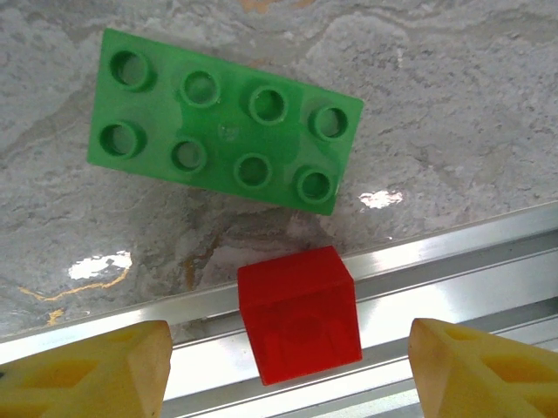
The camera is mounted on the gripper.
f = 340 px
The green brick is roughly 3.1 centimetres across.
The real width of the red lego is roughly 3.1 centimetres.
The estimated length of the green brick is 6.3 centimetres.
